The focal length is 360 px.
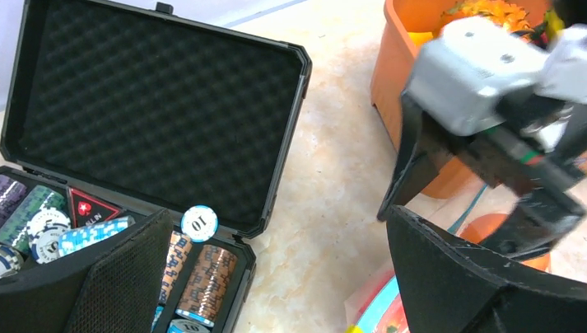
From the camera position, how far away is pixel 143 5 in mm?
560

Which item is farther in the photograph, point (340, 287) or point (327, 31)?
point (327, 31)

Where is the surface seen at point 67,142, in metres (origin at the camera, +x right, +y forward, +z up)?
(-0.276, 0.423, 0.030)

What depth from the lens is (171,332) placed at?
0.321 m

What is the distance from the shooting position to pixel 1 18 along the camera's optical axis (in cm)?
45.7

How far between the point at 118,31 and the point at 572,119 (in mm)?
429

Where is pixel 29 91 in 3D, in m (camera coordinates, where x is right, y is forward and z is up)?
(-0.323, 0.419, 0.092)

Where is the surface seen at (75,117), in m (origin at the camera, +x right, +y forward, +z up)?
(-0.266, 0.421, 0.060)

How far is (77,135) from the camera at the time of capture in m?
0.422

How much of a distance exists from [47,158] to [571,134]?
1.666 feet

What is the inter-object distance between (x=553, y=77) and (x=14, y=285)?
0.600ft

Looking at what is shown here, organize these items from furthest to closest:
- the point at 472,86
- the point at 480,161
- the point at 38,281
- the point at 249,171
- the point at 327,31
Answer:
1. the point at 327,31
2. the point at 249,171
3. the point at 480,161
4. the point at 472,86
5. the point at 38,281

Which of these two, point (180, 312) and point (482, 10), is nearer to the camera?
point (180, 312)

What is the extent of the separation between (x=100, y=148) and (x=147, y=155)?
0.062 m

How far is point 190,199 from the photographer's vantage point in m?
0.407

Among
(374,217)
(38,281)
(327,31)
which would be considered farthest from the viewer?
(327,31)

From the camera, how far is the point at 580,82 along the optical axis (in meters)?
0.146

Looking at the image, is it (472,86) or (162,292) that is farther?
(162,292)

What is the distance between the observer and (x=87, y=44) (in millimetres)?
410

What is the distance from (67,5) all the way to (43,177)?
0.661 ft

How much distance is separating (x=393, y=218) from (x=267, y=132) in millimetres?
269

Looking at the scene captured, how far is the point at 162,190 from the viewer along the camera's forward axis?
410 mm

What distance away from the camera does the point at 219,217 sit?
0.402 m
